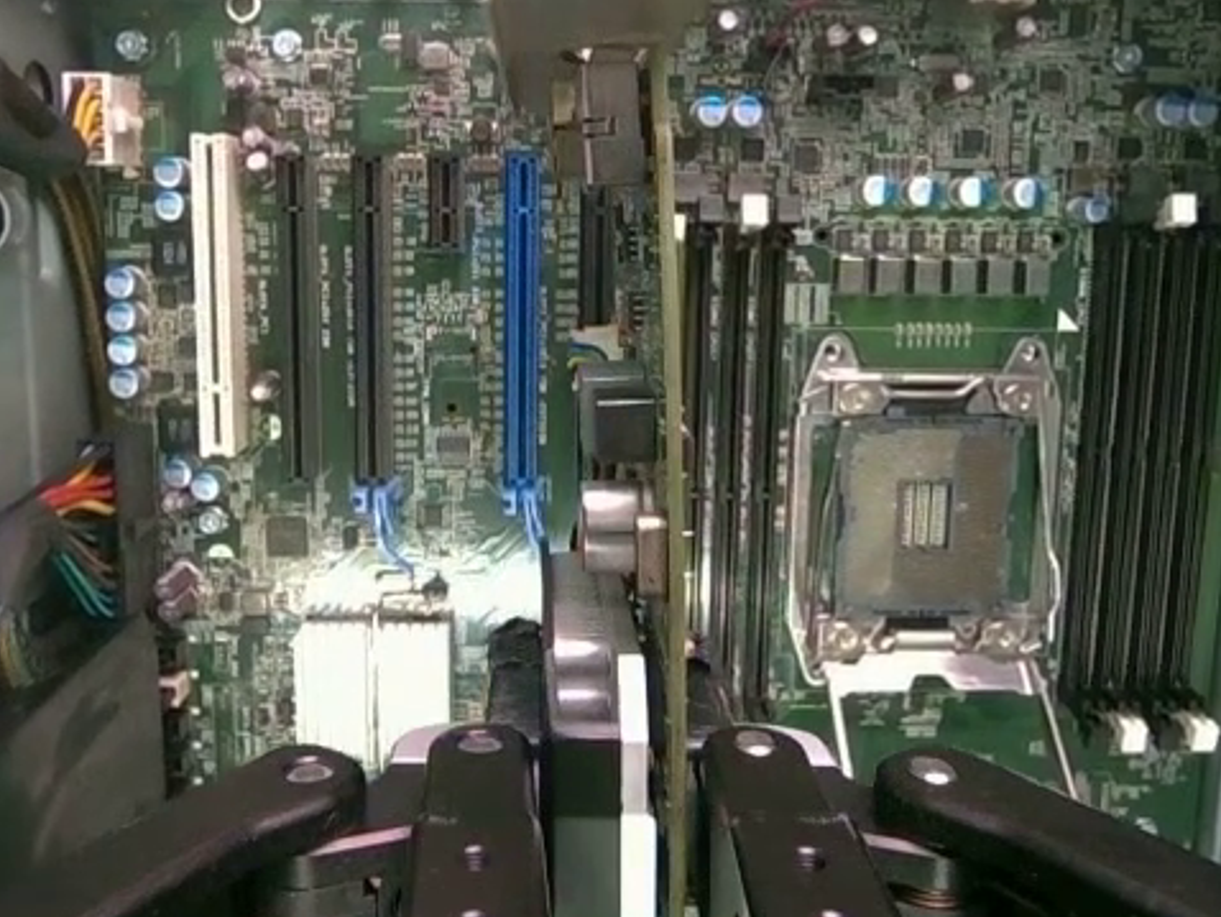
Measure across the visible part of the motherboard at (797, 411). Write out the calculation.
Actual size ≈ 29.9 cm
Endpoints: (153, 446), (1219, 389)
Size in the image = √((1219 - 153)² + (446 - 389)²) = 1068 px
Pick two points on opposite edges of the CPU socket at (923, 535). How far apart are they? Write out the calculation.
Actual size ≈ 8.0 cm
Endpoints: (923, 371), (923, 647)
Size in the image = 647 - 371 = 276 px
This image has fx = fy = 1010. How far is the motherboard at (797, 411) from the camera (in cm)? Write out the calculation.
Distance = focal length · actual size / size in the image = 1010 · 29.9 / 1068 = 28.3 cm
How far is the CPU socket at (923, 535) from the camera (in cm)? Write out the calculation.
Distance = focal length · actual size / size in the image = 1010 · 8.0 / 276 = 29.3 cm
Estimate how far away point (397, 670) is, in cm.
28.6
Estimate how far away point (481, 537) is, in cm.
28.7
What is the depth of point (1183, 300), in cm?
27.8
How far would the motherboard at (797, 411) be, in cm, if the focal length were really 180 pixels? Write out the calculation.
Distance = focal length · actual size / size in the image = 180 · 29.9 / 1068 = 5.0 cm
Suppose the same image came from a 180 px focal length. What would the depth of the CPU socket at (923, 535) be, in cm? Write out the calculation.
Distance = focal length · actual size / size in the image = 180 · 8.0 / 276 = 5.2 cm
